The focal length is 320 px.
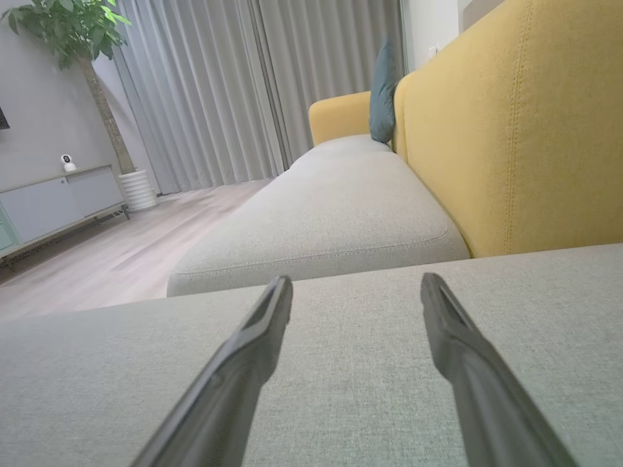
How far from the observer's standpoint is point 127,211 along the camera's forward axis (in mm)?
3064

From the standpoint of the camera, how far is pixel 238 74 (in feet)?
11.58

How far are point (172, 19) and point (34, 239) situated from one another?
8.357 ft

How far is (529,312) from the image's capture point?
0.718 ft

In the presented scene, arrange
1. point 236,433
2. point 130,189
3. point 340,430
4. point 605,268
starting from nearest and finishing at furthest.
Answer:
point 236,433
point 340,430
point 605,268
point 130,189

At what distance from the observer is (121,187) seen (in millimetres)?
3131

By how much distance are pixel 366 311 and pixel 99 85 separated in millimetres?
3813

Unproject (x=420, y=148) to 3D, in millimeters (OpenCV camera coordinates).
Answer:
(344, -271, 1001)

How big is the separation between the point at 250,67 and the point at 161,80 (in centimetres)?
97.5

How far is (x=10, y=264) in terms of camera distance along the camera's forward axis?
225.3cm

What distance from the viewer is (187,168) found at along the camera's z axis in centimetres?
394.7

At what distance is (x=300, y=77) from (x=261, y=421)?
12.143 feet

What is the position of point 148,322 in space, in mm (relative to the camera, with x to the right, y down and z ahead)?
(-171, 94, 351)

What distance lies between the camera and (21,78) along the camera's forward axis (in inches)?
105.50

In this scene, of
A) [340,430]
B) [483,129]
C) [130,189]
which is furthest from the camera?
[130,189]

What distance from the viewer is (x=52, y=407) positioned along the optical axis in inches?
9.61

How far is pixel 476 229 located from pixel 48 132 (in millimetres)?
3431

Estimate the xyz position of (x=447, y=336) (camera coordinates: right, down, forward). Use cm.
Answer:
(3.5, 2.7, 7.8)

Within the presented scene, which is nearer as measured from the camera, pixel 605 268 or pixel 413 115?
pixel 605 268

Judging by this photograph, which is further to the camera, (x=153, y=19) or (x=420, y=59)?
(x=153, y=19)

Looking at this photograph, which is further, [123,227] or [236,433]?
[123,227]

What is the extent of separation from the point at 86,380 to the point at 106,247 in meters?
2.30

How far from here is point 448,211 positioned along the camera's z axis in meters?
0.67
